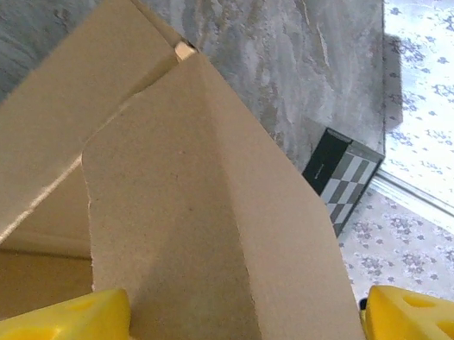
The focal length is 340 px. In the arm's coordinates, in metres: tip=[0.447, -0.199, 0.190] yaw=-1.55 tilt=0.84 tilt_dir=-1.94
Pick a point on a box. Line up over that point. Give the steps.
Box: at (122, 166)
Spot straight below the gripper: (20, 97)
Error right in the picture ≈ -0.002 m
Error up in the picture ≈ 0.020 m, after correcting for the viewing angle (in raw pixels, the point is below the landing spot)
Picture right, in the arm's axes = (cos(yaw), sin(yaw)) = (cos(-1.55), sin(-1.55)) = (0.021, -1.000)
Picture up, in the arm's axes = (-sin(yaw), cos(yaw)) = (1.000, 0.021)
Move = error right × picture right + error up × picture up = -0.002 × (0.021, -1.000) + 0.020 × (1.000, 0.021) = (0.020, 0.002) m
Goal = tip + move = (0.447, -0.199) + (0.020, 0.002) = (0.467, -0.197) m
Length of the move = √(0.020² + 0.002²) = 0.02010 m
Already lined up (within 0.02 m)? 0.02010 ≥ 0.02, so no
